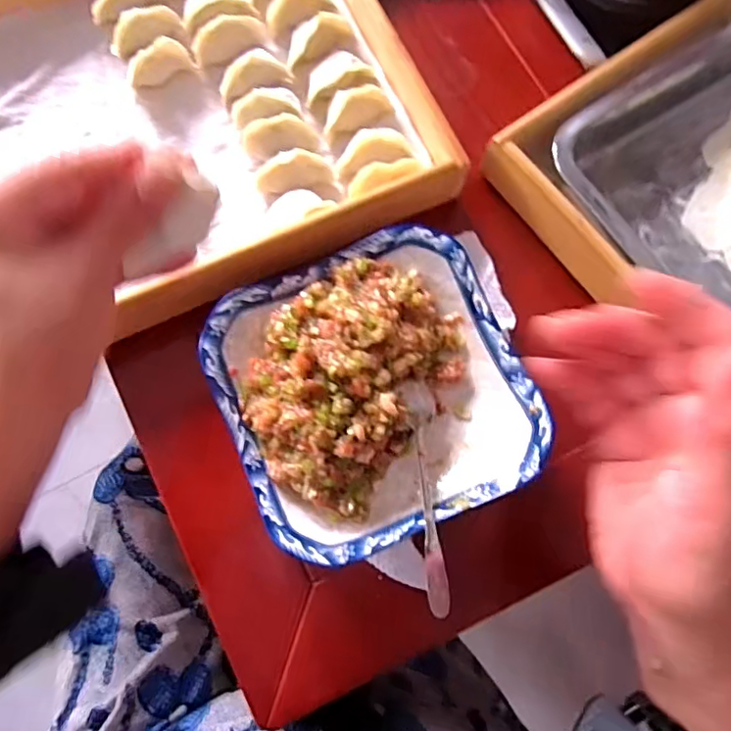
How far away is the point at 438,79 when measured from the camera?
460mm

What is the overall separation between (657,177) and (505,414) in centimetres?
21.8

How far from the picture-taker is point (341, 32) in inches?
17.36

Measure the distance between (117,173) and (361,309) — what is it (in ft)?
0.54

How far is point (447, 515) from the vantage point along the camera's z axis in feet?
1.11

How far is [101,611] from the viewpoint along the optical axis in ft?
1.44

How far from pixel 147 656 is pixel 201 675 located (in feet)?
0.15

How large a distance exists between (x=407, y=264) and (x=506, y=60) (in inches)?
8.36

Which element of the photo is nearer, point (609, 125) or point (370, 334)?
point (370, 334)

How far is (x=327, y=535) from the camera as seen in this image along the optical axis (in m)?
0.33

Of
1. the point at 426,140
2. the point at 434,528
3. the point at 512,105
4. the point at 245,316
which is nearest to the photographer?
the point at 434,528

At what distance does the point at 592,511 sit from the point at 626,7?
443 mm

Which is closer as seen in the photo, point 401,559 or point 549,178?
point 401,559

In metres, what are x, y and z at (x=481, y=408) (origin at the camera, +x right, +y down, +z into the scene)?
(0.073, 0.029, 0.371)

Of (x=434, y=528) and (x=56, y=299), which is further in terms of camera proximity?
(x=434, y=528)

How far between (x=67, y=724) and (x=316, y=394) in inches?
13.69

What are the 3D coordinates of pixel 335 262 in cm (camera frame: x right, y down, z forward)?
(-2.2, -6.8, 38.1)

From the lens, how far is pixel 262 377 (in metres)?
0.35

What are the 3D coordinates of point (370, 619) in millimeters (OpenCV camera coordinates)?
(2, 162, 352)

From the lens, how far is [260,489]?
336 millimetres

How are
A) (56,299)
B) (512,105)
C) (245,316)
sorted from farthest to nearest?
1. (512,105)
2. (245,316)
3. (56,299)

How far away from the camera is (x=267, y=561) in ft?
1.18

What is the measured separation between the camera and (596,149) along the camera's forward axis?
1.410 feet
